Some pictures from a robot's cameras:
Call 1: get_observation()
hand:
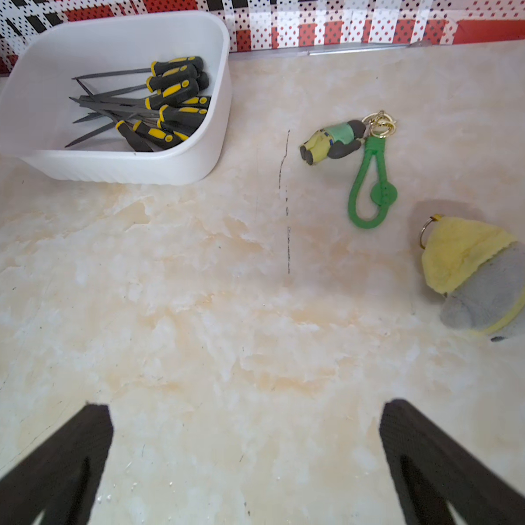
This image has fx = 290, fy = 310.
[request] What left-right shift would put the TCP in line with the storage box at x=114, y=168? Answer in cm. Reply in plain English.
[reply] For the fingers to line up with the storage box at x=114, y=168, the hand should shift 12.7 cm to the left.
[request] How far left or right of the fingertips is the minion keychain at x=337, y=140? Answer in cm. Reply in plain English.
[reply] The side offset from the fingertips to the minion keychain at x=337, y=140 works out to 8.5 cm to the right.
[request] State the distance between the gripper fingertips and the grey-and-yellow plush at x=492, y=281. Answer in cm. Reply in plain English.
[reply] The distance from the fingertips to the grey-and-yellow plush at x=492, y=281 is 18.3 cm.
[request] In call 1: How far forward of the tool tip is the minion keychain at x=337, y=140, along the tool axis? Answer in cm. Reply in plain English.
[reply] The along-axis distance from the fingertips to the minion keychain at x=337, y=140 works out to 22.4 cm.
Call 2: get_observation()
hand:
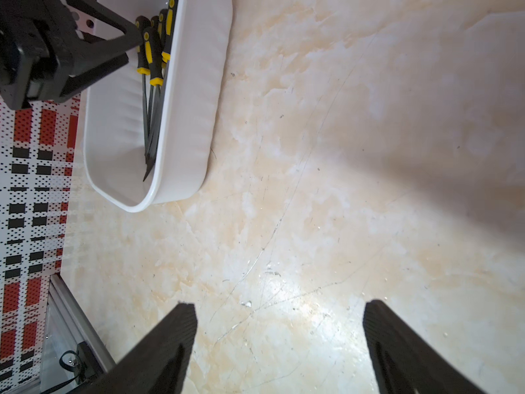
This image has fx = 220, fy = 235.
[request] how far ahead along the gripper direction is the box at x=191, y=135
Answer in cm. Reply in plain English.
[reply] In the gripper's forward direction, the gap from the tips to the box at x=191, y=135 measures 14.9 cm.
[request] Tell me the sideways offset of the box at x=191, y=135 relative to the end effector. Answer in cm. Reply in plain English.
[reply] The lateral offset of the box at x=191, y=135 from the gripper fingertips is 8.4 cm to the left.
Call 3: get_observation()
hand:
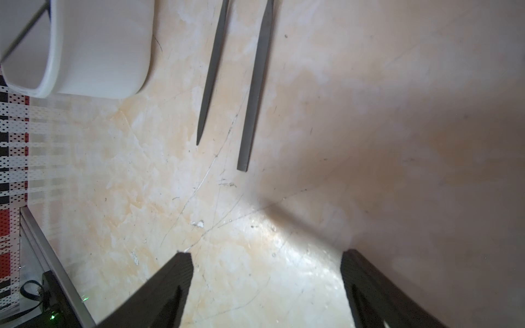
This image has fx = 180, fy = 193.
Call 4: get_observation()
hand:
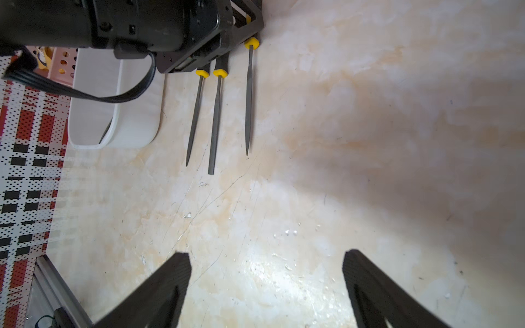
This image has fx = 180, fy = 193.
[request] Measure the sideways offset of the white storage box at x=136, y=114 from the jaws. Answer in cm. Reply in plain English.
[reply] Centering the tool tip on the white storage box at x=136, y=114 calls for a sideways translation of 17.6 cm to the left.
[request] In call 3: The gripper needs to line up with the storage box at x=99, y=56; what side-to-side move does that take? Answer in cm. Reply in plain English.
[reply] Measured left/right from the fingertips, the storage box at x=99, y=56 sits 11.9 cm to the left.
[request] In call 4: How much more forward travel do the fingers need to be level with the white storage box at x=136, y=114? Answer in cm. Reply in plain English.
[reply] Along the gripper's pointing direction, the white storage box at x=136, y=114 lies ahead of the fingertips by 18.7 cm.
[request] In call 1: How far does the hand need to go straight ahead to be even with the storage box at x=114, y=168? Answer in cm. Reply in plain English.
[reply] Looking down the gripper's axis, the fingertips are behind the storage box at x=114, y=168 by 23.0 cm.
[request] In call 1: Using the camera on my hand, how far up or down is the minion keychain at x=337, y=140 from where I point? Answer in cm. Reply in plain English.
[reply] Measured in the wrist cam image, the minion keychain at x=337, y=140's vertical distance from the end effector's aim line is 5.8 cm up.
